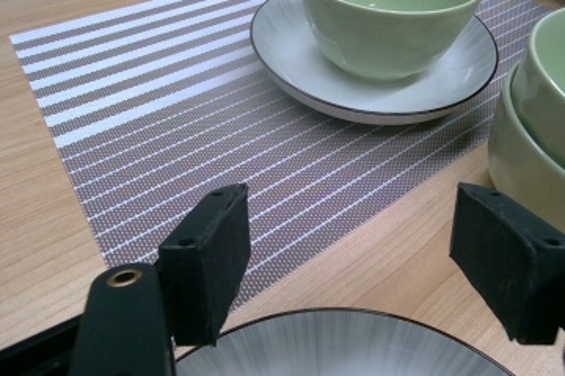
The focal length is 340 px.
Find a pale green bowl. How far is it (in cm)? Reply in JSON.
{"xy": [382, 36], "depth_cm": 19.8}
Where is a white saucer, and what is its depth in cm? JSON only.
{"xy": [415, 99], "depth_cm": 24.5}
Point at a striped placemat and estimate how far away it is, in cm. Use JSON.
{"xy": [173, 121], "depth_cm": 23.0}
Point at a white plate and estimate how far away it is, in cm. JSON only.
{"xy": [327, 340], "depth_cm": 12.8}
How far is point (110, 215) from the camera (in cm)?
18.6
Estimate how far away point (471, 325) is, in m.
0.16
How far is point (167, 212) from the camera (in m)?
0.19
